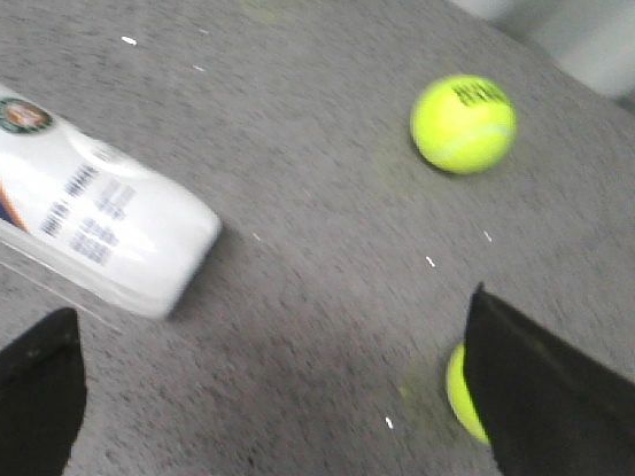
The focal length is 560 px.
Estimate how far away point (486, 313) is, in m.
0.105
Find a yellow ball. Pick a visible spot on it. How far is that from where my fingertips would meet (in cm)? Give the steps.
Where the fingertips would meet: pixel (278, 342), depth: about 11.7 cm
Yellow ball: pixel (463, 121), depth: about 37.5 cm
Ahead = object depth - fingertip depth = 37.5 - 11.7 = 25.8 cm
Right of the fingertips: about 12.9 cm
Down from the fingertips: about -7.6 cm
Straight-line distance = sqrt(ahead^2 + right^2 + down^2) = sqrt(25.8^2 + 12.9^2 + (-7.6)^2) = 29.8 cm
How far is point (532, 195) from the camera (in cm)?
44.1
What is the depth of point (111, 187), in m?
0.284
